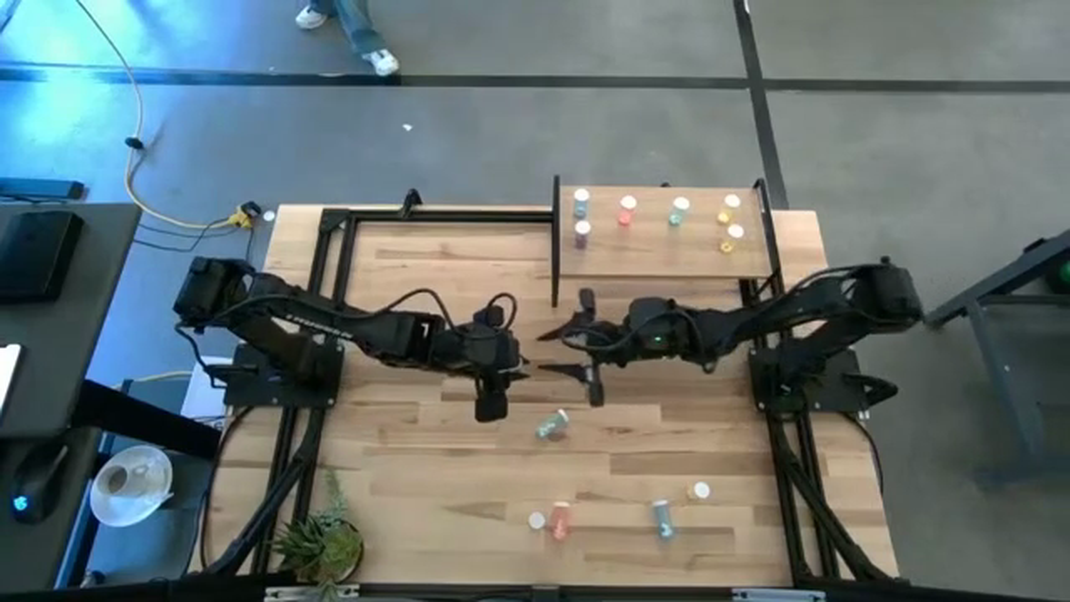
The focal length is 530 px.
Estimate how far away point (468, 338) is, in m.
0.739
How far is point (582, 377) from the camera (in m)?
0.814
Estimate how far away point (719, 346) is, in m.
0.768
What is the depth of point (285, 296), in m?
0.678
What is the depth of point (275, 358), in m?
0.857
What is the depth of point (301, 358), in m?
0.889
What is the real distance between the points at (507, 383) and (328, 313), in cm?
30.1
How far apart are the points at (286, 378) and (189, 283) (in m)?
0.275
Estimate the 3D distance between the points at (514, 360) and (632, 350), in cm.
18.0
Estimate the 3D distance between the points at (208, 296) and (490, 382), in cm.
41.5
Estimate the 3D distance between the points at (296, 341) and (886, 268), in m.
0.888
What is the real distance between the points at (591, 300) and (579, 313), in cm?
2.8
